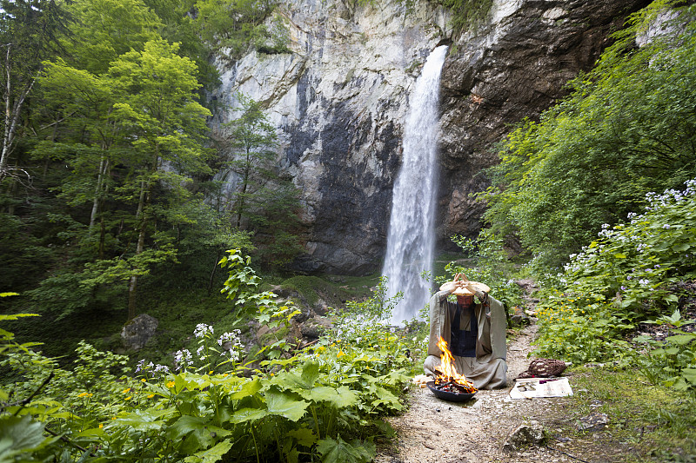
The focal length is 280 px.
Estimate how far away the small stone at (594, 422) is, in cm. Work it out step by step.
Opposite edges: (576, 425), (608, 418)
Actual span ≈ 21.4 cm
Apparent span = √((608 − 576)² + (425 − 418)²) = 33 px
Depth = focal length × actual span ÷ apparent span = 280 × 21.4 ÷ 33 = 181.6 cm
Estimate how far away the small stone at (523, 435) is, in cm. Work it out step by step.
Opposite edges: (503, 442), (543, 431)
Actual span ≈ 26.6 cm
Apparent span = √((543 − 503)² + (442 − 431)²) = 41 px
Depth = focal length × actual span ÷ apparent span = 280 × 26.6 ÷ 41 = 181.7 cm
